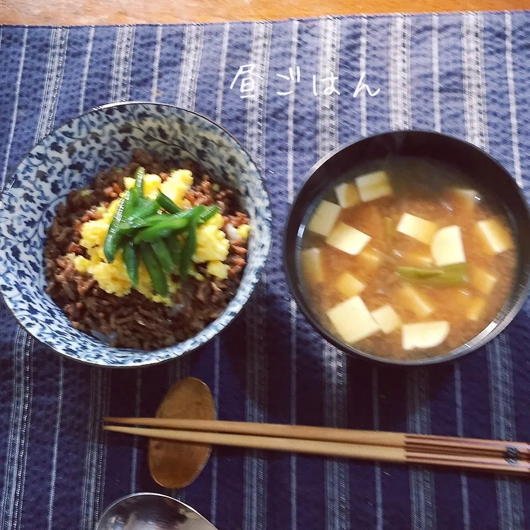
- The cubed tofu at [353, 320] — depth (centimetres)? No need to be exact.
= 39
- What's the distance between the brown simmered meat at [135, 307] and the miso soup at [406, 258] (centimetres)? No need to be exact.
= 13
- How far apart are the surface at [512, 262] and the cubed tofu at [353, 320] in real space, point to point (centimetres)? No need to be exact.
= 8
- Checking: how far is the surface at [322, 279] from the surface at [150, 208] (centimetres)? No need to be exact.
= 9
- Estimate how far from the lens the brown simmered meat is. I need it in centimetres. No need to be exact.
= 38
- Distance of the miso soup from the lens (centimetres)? No need to be exact.
= 39
